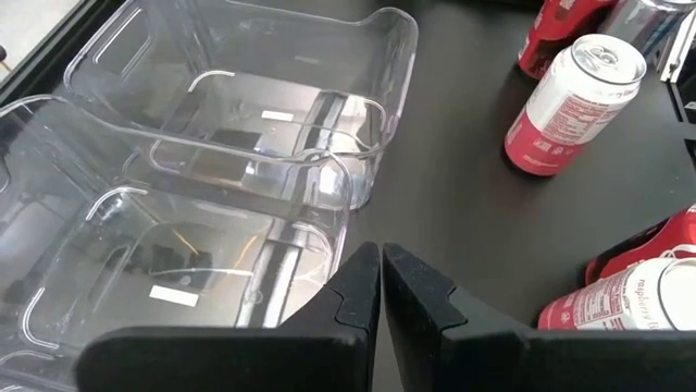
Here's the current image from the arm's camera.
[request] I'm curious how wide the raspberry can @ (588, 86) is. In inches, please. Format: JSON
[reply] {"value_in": 2.5}
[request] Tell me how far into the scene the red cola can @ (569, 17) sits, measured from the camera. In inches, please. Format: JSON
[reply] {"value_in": 14.2}
